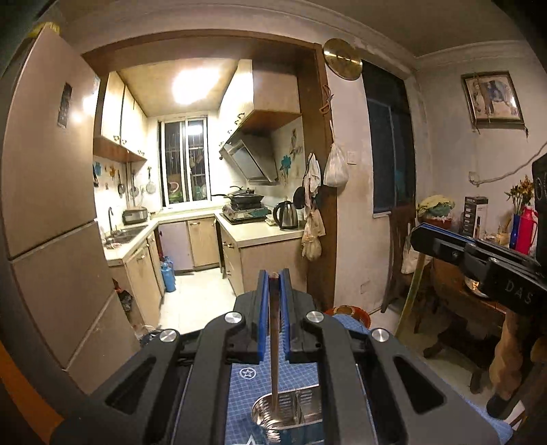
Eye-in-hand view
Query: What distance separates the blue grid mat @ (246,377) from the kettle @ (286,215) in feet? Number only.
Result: 4.2
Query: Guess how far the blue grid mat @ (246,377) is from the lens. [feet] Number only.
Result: 1.4
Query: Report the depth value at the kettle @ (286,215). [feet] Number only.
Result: 5.3
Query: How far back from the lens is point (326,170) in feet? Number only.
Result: 3.9
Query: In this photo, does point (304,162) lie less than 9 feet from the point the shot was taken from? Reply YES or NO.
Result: YES.
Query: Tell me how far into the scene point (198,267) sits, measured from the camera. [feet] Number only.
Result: 9.0
